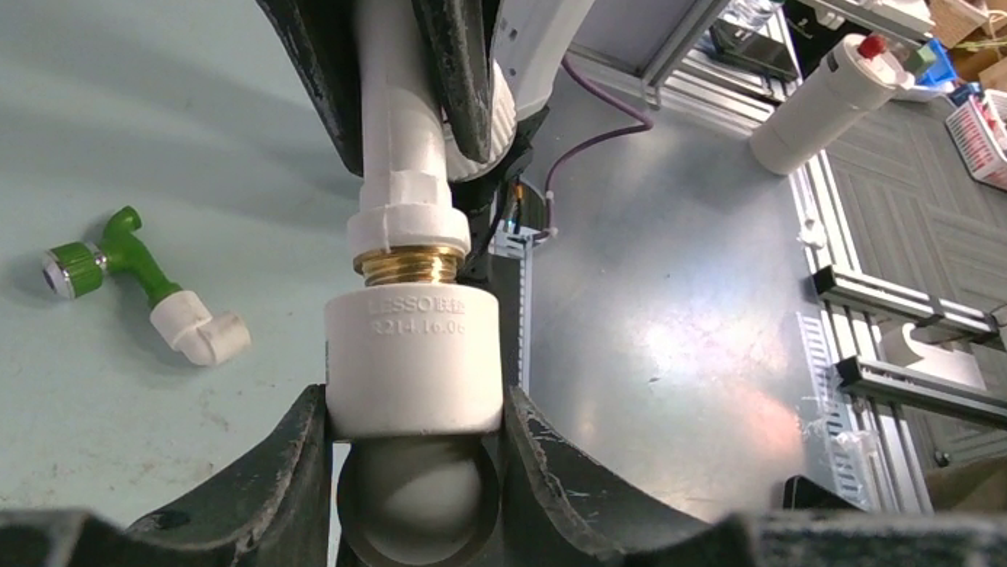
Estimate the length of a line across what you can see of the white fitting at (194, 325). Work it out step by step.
True span ~ 6.6 cm
Opposite edges: (160, 301), (236, 354)
Span in pixels = sqrt((236 - 160)**2 + (354 - 301)**2) = 93 px
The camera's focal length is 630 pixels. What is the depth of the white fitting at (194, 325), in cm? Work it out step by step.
Depth = focal length * true span / span in pixels = 630 * 6.6 / 93 = 44.7 cm
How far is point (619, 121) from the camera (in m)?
0.778
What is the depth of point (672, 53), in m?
0.793
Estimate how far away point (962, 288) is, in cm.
239.4
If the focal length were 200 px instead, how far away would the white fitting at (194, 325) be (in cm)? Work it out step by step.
Depth = focal length * true span / span in pixels = 200 * 6.6 / 93 = 14.2 cm
